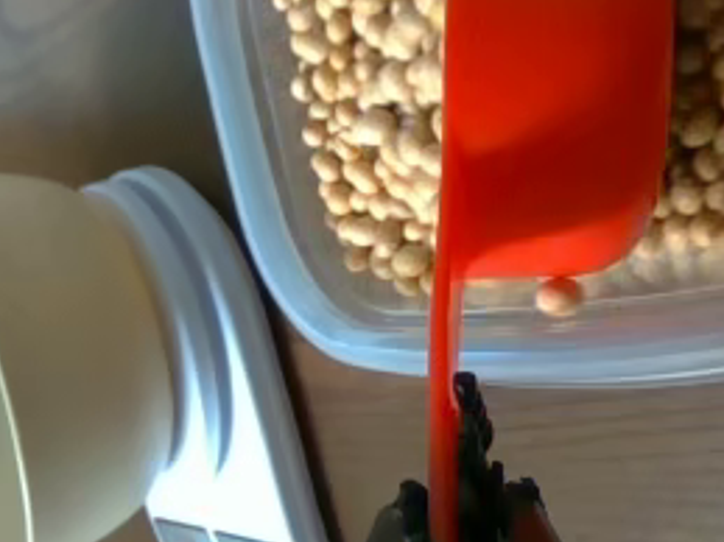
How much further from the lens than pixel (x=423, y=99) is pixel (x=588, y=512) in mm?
69 mm

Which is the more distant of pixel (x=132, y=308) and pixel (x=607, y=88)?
Pixel (x=132, y=308)

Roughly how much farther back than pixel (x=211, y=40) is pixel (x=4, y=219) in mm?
127 mm

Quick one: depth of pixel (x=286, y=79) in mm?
201 mm

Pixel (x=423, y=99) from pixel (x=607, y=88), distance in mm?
65 mm

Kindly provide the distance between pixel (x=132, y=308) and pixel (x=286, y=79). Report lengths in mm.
162 mm

